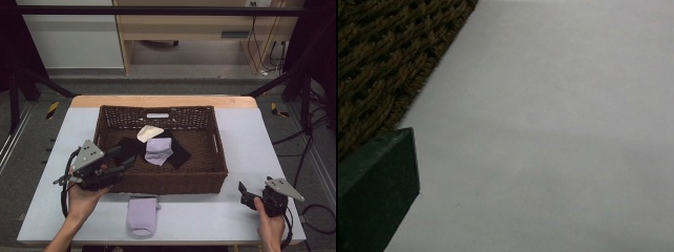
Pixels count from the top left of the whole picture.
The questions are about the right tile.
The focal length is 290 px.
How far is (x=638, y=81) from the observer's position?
0.24 m

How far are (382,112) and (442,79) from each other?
0.243 ft

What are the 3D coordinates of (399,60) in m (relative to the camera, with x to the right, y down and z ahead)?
(-0.077, -0.048, 0.216)

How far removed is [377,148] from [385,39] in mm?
144

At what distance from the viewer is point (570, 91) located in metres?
0.24

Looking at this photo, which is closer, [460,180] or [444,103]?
[460,180]

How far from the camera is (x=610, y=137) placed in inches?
7.78

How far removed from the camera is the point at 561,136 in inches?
7.97

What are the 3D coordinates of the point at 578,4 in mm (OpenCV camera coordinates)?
(93, -154, 359)

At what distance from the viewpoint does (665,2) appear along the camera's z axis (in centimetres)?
35.1

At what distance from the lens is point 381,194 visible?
73 millimetres

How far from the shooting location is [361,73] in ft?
0.59

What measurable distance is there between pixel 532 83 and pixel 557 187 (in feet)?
0.35

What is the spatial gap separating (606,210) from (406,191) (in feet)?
0.38

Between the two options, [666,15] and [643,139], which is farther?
[666,15]

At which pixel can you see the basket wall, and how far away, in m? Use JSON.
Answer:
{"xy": [342, 53], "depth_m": 0.163}

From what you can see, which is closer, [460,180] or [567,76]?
[460,180]

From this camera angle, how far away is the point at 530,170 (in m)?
0.18
